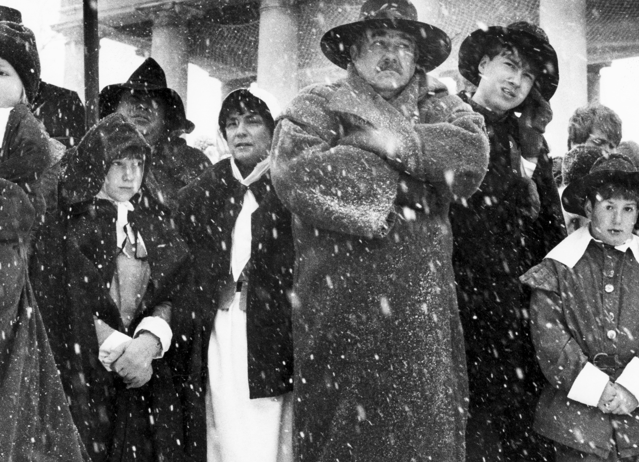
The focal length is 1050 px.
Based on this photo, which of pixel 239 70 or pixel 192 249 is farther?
pixel 239 70

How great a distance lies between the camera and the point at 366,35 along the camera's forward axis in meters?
3.85

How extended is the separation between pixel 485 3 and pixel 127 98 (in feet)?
56.7

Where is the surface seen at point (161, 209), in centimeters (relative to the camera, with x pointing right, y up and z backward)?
(-64, 9, -426)

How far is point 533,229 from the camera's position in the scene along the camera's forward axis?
14.9ft

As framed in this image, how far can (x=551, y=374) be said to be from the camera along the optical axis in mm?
3958

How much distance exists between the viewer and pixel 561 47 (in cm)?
1756

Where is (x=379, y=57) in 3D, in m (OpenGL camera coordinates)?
(0.22, 0.63, -3.83)

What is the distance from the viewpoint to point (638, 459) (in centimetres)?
386

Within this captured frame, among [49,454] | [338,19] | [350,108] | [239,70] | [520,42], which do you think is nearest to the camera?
[49,454]

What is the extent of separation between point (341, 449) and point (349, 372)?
0.85 feet

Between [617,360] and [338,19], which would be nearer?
[617,360]

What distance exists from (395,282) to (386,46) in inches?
34.8

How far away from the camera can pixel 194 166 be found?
608 cm

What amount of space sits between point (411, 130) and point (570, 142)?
271cm

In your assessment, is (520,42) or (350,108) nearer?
(350,108)

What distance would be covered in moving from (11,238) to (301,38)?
20174 mm

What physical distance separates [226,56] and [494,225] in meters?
23.8

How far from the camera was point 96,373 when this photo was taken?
12.9ft

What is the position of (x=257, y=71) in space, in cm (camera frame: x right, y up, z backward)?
(-140, 363, -2404)

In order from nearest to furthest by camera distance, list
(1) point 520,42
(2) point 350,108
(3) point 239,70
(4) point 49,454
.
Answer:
(4) point 49,454 < (2) point 350,108 < (1) point 520,42 < (3) point 239,70

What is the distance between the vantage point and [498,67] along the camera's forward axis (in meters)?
4.47

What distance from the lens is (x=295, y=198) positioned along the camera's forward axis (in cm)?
361
